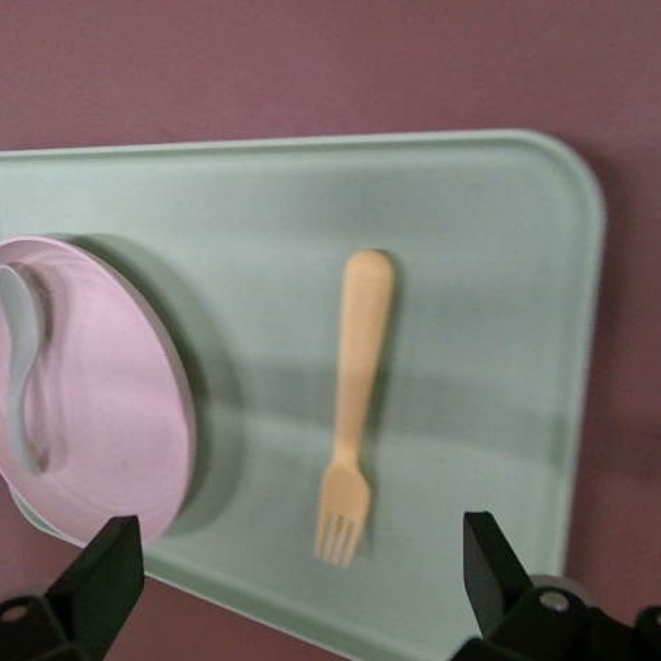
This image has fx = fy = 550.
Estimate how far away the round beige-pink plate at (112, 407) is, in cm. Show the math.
True span ≈ 19.5 cm
Edges: (6, 241), (146, 542)
Span in pixels = sqrt((146 - 6)^2 + (542 - 241)^2) = 332 px
Depth = focal length * true span / span in pixels = 550 * 19.5 / 332 = 32.3 cm
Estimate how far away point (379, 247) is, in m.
0.24
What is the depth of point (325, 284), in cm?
25.3
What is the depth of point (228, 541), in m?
0.32
